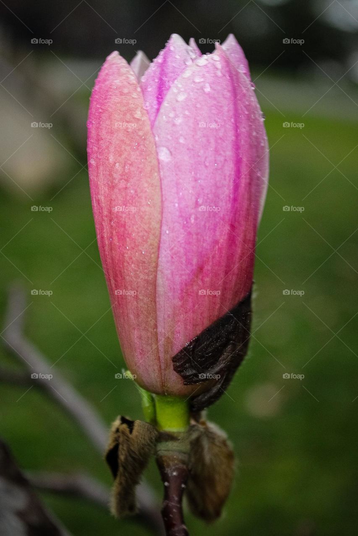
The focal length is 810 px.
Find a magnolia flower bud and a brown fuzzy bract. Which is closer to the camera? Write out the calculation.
Magnolia flower bud: pixel (179, 212), depth ≈ 15.0 cm
Brown fuzzy bract: pixel (209, 470), depth ≈ 17.8 cm
Compare the depths: 15.0 < 17.8
Closer to the camera: magnolia flower bud
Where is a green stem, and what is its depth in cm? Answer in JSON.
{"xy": [171, 413], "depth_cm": 16.8}
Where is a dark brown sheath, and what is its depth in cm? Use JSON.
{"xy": [215, 353], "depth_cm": 16.2}
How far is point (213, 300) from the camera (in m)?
0.159
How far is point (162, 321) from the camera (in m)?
0.159
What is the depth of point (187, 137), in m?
0.150
